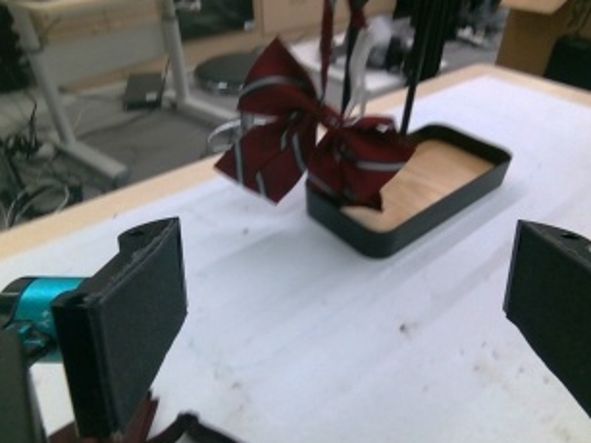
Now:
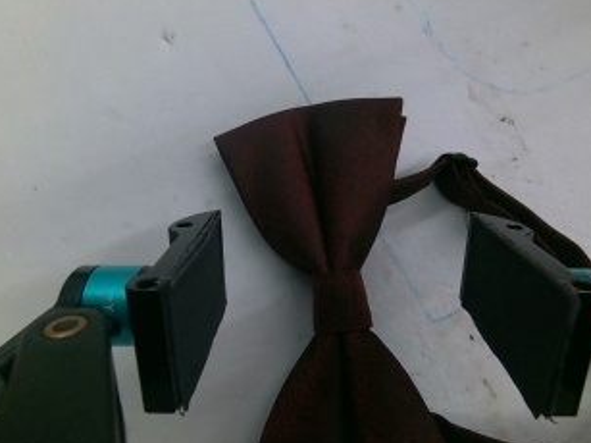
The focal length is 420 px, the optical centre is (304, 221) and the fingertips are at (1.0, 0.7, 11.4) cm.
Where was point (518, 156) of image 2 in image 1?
[244, 406]
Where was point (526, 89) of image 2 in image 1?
[249, 365]
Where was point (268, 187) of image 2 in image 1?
out of view
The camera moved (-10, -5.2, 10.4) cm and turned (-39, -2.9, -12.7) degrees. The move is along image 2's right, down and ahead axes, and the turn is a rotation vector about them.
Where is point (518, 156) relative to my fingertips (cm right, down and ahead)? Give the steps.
In image 1: (244, 406)
Lens distortion: small
Corrected for the turn = (244, 406) rotated by (39, 2.9, 12.7) degrees = (263, 94)
Shift in x = 263 − 518 = -255 px
Pixels from centre = 263 − 304 = -41 px
Depth = (focal length × move right − pixels from centre × move ahead) / shift = (420 × (-10) − (-41) × 10.4) / (-255) = (-4200 − (-426.4)) / (-255) = -3773.6 / (-255) = 14.8 cm
Right of the camera = (x − centre x) × depth / focal length = (518 − 304) × 14.8 / 420 = 7.5 cm
Down from the camera = (y − centre y) × depth / focal length = (156 − 221) × 14.8 / 420 = -2.3 cm
From the fingertips = (right, down, depth) − fingertips = (7.5, -2.3, 14.8) − (1.0, 0.7, 11.4) = (6.5, -3.0, 3.4) cm
Between the fingers? no
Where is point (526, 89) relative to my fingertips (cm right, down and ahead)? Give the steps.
In image 1: (249, 365)
Lens distortion: small
Corrected for the turn = (249, 365) rotated by (39, 2.9, 12.7) degrees = (273, 56)
Shift in x = 273 − 526 = -253 px
Pixels from centre = 273 − 304 = -31 px
Depth = (focal length × move right − pixels from centre × move ahead) / shift = (420 × (-10) − (-31) × 10.4) / (-253) = (-4200 − (-322.4)) / (-253) = -3877.6 / (-253) = 15.3 cm
Right of the camera = (x − centre x) × depth / focal length = (526 − 304) × 15.3 / 420 = 8.1 cm
Down from the camera = (y − centre y) × depth / focal length = (89 − 221) × 15.3 / 420 = -4.8 cm
From the fingertips = (right, down, depth) − fingertips = (8.1, -4.8, 15.3) − (1.0, 0.7, 11.4) = (7.1, -5.5, 3.9) cm
Between the fingers? no
